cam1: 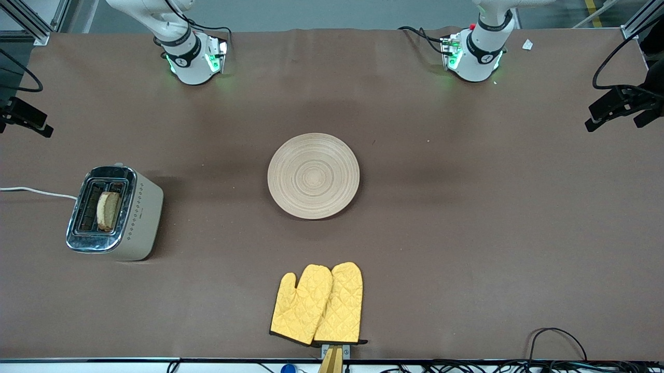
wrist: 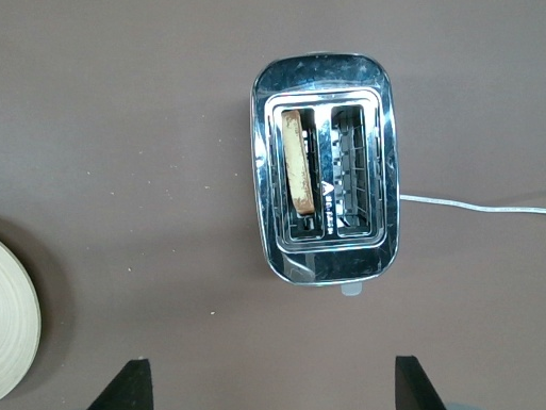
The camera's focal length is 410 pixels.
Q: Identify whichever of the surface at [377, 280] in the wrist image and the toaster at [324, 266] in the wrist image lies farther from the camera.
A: the surface at [377, 280] in the wrist image
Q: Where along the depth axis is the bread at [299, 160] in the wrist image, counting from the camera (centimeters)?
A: about 41.8 cm
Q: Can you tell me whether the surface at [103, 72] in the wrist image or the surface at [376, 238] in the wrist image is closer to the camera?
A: the surface at [376, 238] in the wrist image
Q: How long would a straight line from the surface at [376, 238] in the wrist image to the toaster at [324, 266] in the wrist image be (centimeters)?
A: about 6.4 cm
